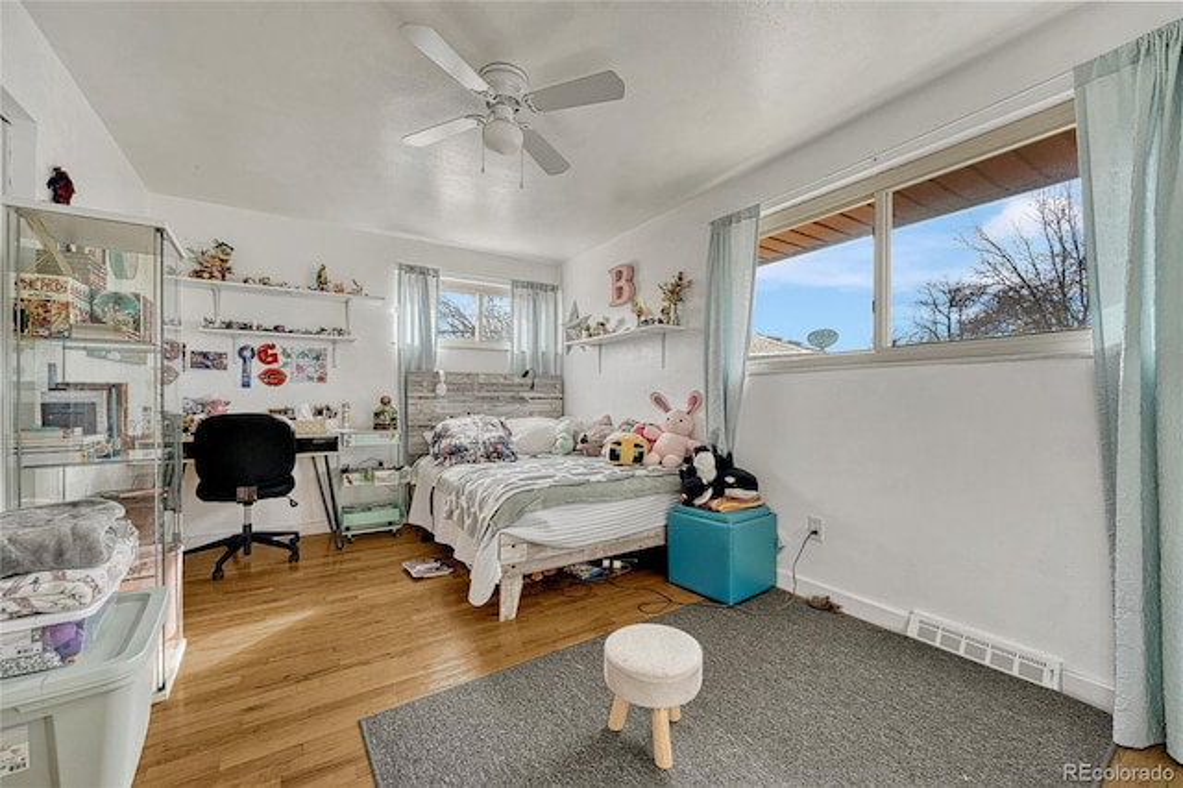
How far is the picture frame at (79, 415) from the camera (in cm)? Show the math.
Edge pixels: (39, 414), (128, 414)
True size ≈ 33.9 cm
Size in the image = 128 − 39 = 89 px
Focal length ≈ 480 px
Distance from the camera = focal length × true size / size in the image = 480 × 33.9 / 89 = 182.8 cm
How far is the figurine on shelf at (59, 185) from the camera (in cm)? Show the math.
Edge pixels: (60, 166), (60, 204)
True size ≈ 15.2 cm
Size in the image = 204 − 166 = 38 px
Distance from the camera = focal length × true size / size in the image = 480 × 15.2 / 38 = 192.0 cm
